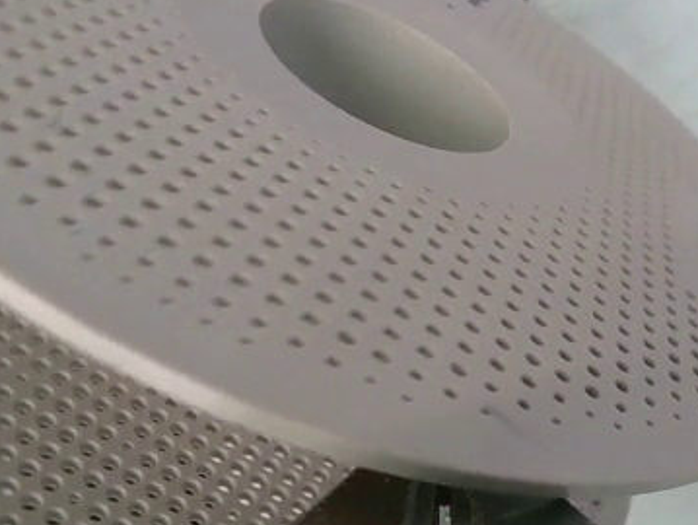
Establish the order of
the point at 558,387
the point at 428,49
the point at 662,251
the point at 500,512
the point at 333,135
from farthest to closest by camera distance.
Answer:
the point at 428,49
the point at 662,251
the point at 333,135
the point at 558,387
the point at 500,512

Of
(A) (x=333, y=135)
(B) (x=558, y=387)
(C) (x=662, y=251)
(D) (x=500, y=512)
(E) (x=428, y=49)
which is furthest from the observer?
(E) (x=428, y=49)

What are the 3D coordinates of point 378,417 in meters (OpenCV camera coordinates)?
(0.003, 0.018, 0.086)

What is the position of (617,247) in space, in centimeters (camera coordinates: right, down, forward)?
(5.3, -0.3, 14.4)

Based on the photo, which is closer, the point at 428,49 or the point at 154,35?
the point at 154,35

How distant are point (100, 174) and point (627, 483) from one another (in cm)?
7.8

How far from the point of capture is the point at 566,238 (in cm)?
13.9

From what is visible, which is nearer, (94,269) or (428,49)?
(94,269)

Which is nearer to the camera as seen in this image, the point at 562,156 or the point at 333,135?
the point at 333,135

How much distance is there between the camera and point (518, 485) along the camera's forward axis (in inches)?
3.41

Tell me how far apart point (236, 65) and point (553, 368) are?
7.4cm

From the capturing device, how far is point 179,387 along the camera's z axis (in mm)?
81

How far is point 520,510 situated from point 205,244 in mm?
50

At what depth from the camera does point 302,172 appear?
0.119m

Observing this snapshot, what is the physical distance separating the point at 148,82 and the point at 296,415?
6.3 cm

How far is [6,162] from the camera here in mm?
96

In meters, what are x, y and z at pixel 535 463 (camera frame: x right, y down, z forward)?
(0.023, 0.025, 0.090)

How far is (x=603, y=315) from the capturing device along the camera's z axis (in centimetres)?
12.3

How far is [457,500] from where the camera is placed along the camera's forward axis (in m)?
0.088

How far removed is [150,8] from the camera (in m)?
0.137

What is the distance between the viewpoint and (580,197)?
0.512ft

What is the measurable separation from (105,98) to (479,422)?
0.226 feet

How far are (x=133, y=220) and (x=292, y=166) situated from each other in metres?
0.030
